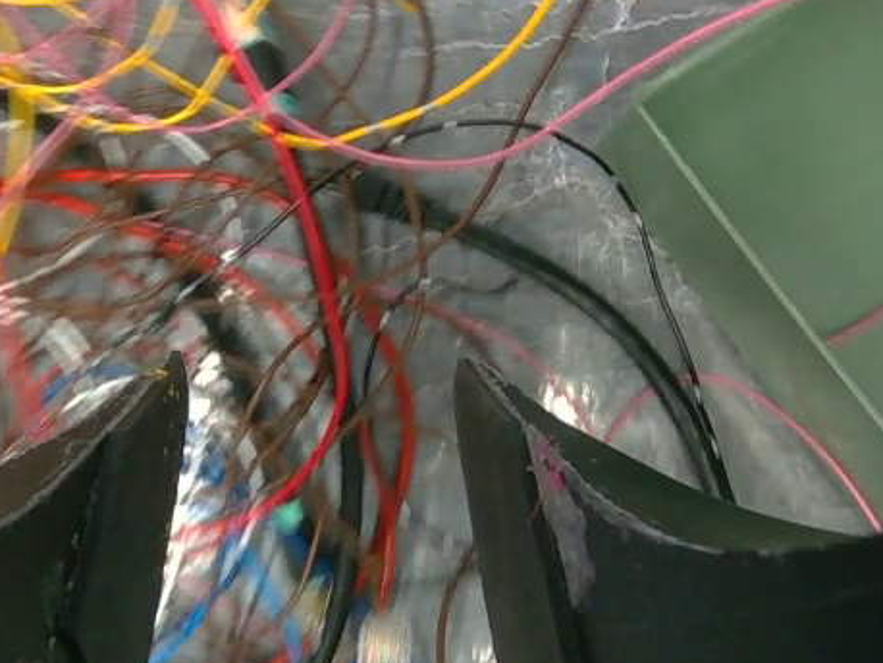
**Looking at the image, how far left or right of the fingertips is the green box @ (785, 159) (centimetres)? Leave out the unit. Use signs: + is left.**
-11.8

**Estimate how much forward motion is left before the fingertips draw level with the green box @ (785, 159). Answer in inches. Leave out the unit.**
2.5

